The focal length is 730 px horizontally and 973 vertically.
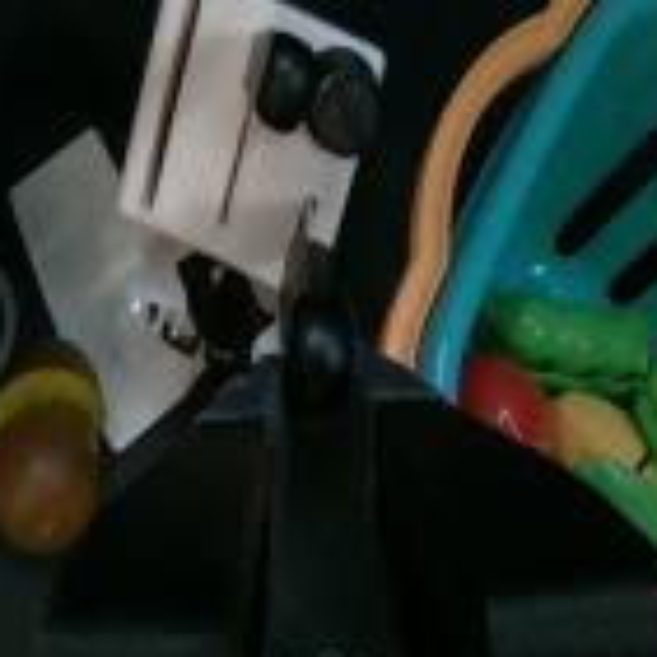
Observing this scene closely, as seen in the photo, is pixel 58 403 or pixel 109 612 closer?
pixel 109 612

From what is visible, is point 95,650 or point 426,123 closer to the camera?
point 95,650

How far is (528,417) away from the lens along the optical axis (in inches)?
12.10

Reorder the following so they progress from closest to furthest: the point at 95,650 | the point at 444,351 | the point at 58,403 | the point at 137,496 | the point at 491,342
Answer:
the point at 95,650 → the point at 137,496 → the point at 444,351 → the point at 58,403 → the point at 491,342

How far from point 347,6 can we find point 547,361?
170mm

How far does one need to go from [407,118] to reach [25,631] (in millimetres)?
253

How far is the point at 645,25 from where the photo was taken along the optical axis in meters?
0.254

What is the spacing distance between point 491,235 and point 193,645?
171 mm

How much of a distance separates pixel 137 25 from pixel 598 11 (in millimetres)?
223

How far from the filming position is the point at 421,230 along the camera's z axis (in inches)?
8.75

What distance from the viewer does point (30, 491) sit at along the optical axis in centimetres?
27.1

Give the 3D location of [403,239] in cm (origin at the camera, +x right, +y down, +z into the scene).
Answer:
(3.6, -3.2, 36.0)

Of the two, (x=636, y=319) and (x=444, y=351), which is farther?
(x=636, y=319)

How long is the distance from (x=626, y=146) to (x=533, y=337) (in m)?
0.071

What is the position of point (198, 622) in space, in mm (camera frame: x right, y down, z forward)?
(-13, 22, 72)

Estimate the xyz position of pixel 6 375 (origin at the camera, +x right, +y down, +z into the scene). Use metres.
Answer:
(-0.127, 0.014, 0.280)

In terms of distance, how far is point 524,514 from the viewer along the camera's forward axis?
0.287 feet

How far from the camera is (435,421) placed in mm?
111

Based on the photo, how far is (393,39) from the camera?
382 millimetres

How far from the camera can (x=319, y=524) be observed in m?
0.326

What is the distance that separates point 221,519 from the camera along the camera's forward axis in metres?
0.088

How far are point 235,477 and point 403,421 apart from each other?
28mm

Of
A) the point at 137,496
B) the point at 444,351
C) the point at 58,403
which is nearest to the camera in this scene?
the point at 137,496
